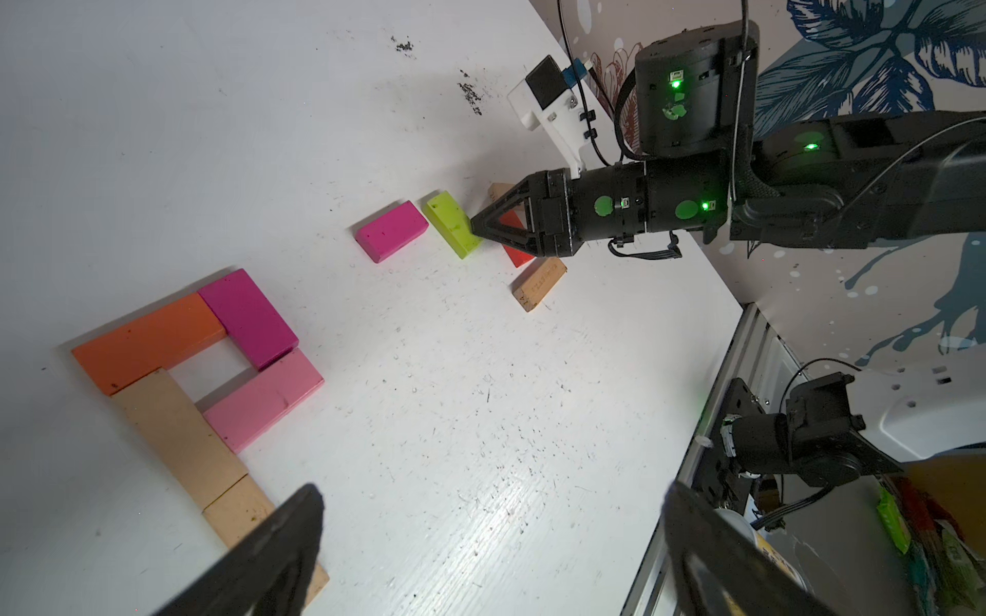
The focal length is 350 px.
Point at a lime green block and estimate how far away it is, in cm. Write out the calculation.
Pixel: (451, 224)
Opposite edges: (428, 194), (473, 250)
Apparent size = √((473 - 428)² + (250 - 194)²) = 72 px
Actual size ≈ 6.7 cm
Depth = focal length · actual size / apparent size = 350 · 6.7 / 72 = 32.6 cm
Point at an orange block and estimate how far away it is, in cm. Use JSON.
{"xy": [148, 341], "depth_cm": 19.8}
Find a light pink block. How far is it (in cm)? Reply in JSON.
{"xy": [266, 404], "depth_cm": 21.4}
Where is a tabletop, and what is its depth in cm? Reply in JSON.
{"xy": [479, 426], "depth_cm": 29.4}
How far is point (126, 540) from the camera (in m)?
0.18
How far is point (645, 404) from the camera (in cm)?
40.2
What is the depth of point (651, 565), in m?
0.33
